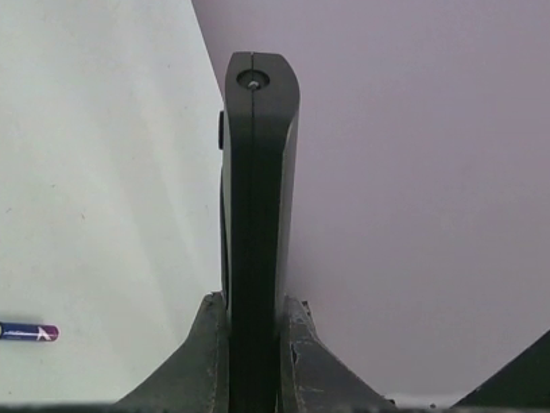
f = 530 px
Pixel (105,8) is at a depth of 19.9 inches.
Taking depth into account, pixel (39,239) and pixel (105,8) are 10.4 inches apart.
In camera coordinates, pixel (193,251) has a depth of 21.3 inches.
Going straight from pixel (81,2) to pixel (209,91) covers 9.7 inches.
